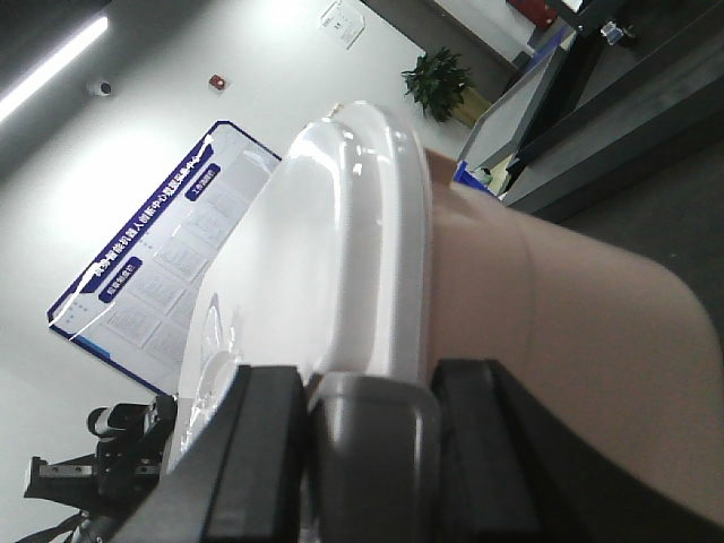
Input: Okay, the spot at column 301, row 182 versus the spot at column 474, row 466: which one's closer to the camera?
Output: the spot at column 474, row 466
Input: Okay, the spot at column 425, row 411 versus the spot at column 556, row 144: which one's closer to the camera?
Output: the spot at column 425, row 411
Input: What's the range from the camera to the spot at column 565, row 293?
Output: 15.0 centimetres
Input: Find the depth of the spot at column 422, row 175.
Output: 14.0 centimetres
